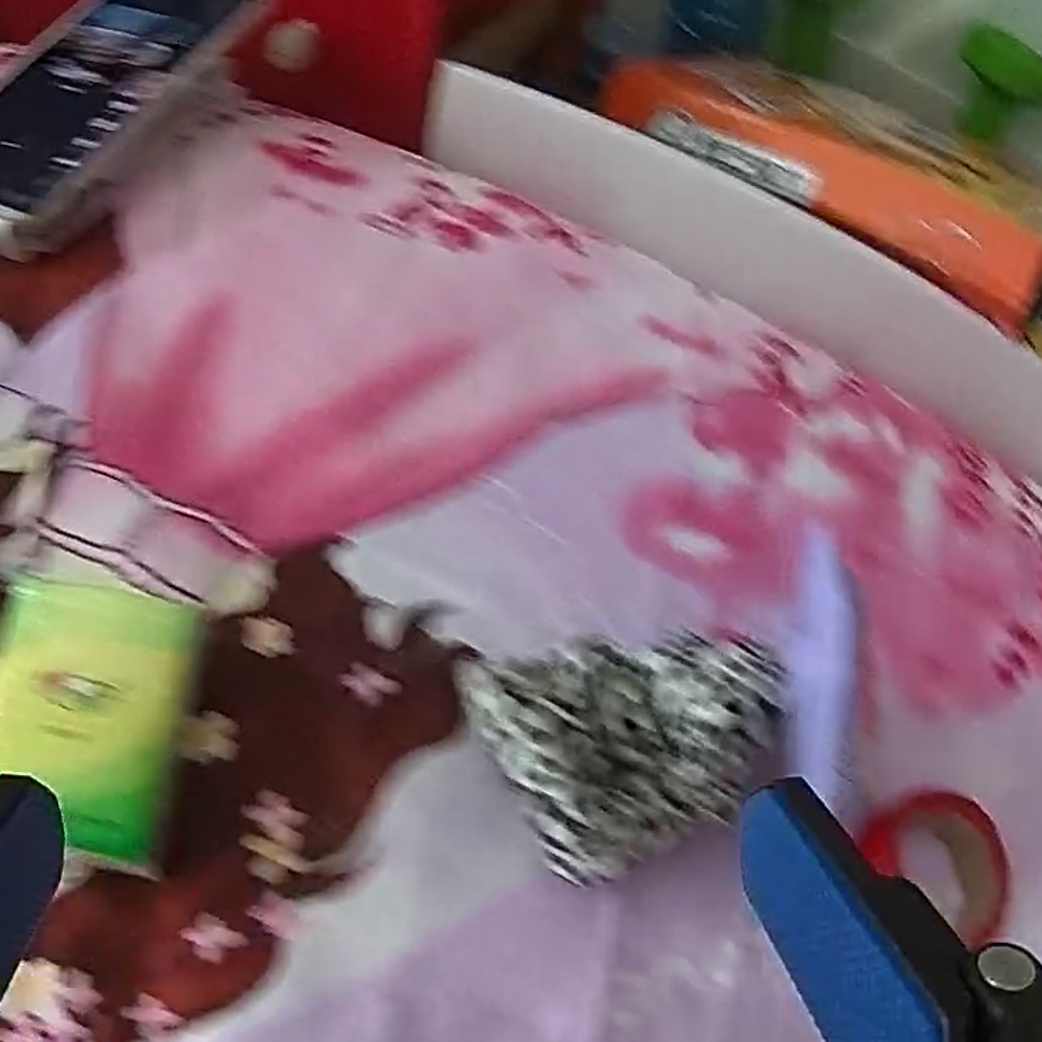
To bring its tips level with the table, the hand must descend 79 mm.
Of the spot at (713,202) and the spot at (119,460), the spot at (119,460) is lower.
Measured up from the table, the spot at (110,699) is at 22 mm.
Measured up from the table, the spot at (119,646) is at 22 mm.
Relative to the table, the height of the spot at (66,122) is 30 mm.
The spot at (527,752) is 41 mm above the table.
